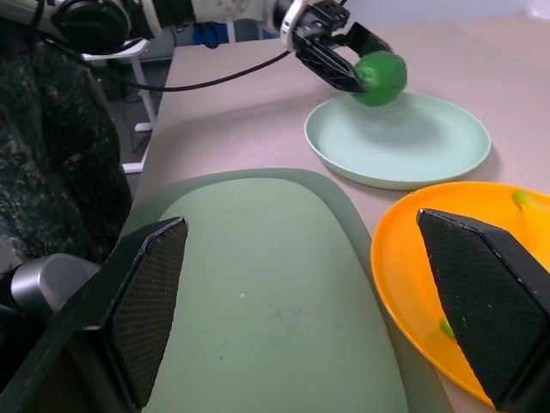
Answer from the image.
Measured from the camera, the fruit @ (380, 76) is 33.8 centimetres away.
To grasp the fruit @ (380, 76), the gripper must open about 5.0 centimetres.
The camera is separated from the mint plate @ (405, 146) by 37.2 centimetres.
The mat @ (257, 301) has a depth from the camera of 24.0 centimetres.
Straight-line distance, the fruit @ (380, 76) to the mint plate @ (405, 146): 8.3 centimetres.
